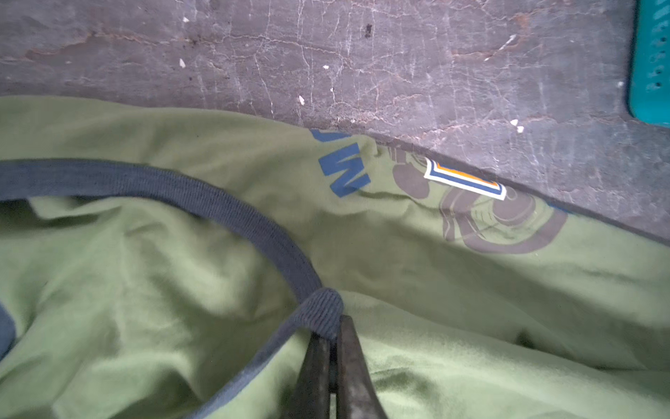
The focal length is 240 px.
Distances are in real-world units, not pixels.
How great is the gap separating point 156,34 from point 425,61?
179 mm

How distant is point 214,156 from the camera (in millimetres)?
139

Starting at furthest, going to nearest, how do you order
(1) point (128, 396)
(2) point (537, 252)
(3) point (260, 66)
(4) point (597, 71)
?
(4) point (597, 71)
(2) point (537, 252)
(3) point (260, 66)
(1) point (128, 396)

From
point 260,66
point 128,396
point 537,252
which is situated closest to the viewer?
point 128,396

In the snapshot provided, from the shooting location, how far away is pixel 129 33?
13.9 centimetres

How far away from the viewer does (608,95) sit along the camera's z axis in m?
0.205

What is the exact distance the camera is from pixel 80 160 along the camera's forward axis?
0.123 metres

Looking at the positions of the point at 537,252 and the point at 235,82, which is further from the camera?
the point at 537,252

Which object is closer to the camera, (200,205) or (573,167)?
(200,205)

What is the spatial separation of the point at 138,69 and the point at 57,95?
4.1 cm

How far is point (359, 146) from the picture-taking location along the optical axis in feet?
0.512

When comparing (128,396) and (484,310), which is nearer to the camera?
(128,396)

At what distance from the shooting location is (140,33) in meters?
0.140

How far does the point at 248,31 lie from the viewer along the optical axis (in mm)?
151

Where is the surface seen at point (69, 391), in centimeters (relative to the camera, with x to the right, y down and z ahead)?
(-12.6, 8.1, 11.5)

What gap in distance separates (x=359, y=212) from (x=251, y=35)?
5.07 inches

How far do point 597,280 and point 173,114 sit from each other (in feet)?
1.043

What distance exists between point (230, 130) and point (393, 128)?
110 millimetres

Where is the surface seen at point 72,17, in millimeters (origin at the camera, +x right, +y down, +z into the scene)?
(-153, -104, 134)

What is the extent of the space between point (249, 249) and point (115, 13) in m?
0.154

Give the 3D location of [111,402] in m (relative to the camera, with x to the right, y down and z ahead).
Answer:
(-0.110, 0.088, 0.119)

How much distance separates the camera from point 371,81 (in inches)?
6.55

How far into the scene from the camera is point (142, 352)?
119 millimetres
